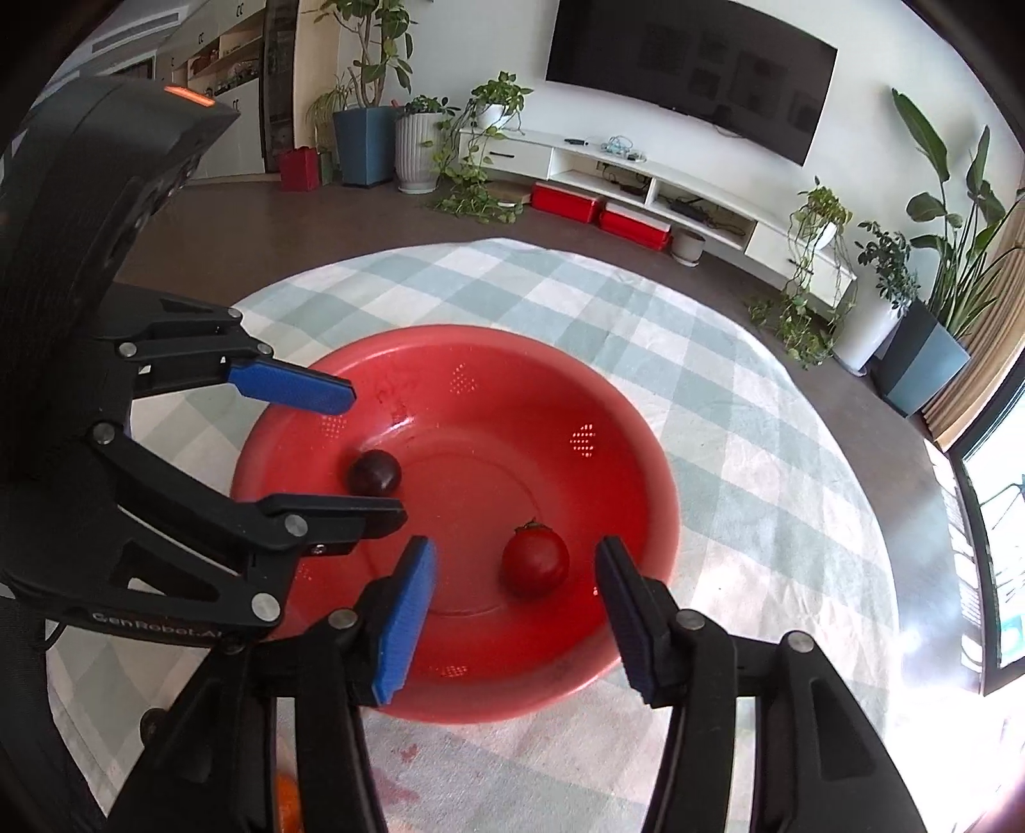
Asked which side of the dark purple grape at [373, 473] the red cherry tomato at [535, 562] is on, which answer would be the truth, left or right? right
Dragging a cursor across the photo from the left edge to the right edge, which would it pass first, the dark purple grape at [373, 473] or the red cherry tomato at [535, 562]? the dark purple grape
